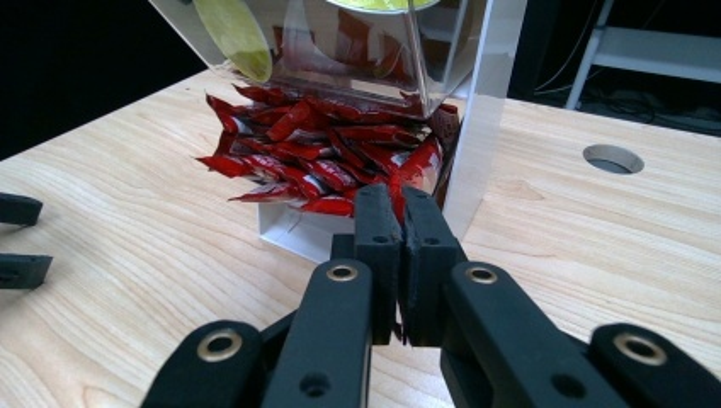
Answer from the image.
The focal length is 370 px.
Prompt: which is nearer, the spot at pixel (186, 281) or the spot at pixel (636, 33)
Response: the spot at pixel (186, 281)

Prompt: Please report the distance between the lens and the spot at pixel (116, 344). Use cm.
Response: 22.3 centimeters

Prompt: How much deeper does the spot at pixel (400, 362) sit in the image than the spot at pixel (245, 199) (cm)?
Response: 3.6 centimeters

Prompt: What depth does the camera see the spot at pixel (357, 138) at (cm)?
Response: 17.0 centimeters

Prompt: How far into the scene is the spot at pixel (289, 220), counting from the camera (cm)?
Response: 29.4 centimeters

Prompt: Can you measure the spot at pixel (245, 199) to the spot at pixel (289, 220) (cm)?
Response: 12.5 centimeters

